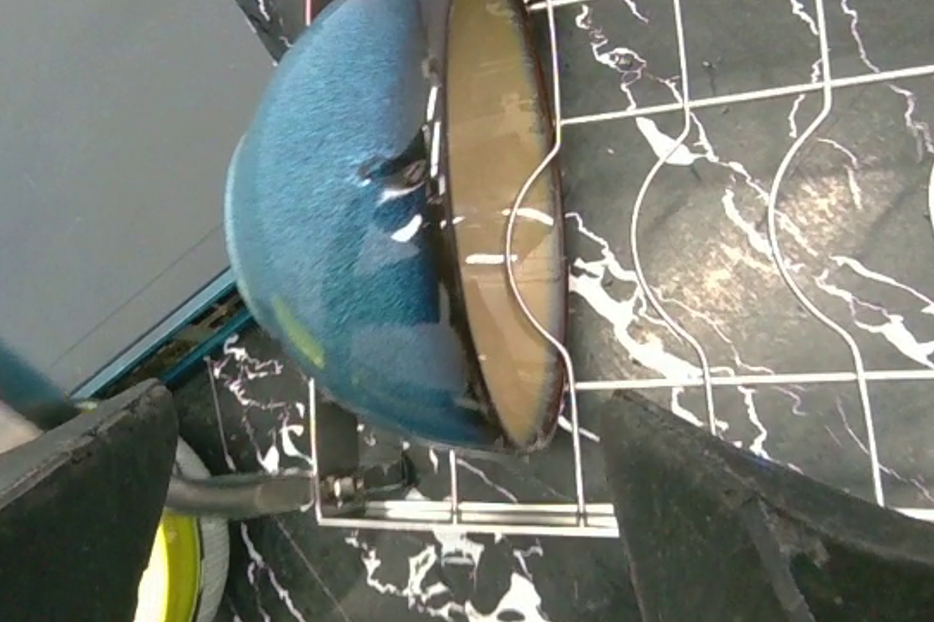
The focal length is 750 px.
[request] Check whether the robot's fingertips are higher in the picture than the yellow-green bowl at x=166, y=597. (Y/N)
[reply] Y.
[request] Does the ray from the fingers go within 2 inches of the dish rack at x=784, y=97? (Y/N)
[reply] N
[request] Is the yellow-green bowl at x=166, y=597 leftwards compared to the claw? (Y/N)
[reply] Y
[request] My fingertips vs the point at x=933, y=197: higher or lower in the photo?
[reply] The fingertips are lower in the photo.
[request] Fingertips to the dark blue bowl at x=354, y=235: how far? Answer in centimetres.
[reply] The dark blue bowl at x=354, y=235 lies roughly 3 centimetres from the fingertips.
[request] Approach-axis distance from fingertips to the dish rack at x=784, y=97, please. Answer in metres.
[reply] Depth-wise, along the approach, the dish rack at x=784, y=97 lies in front of the fingers by 0.14 metres.
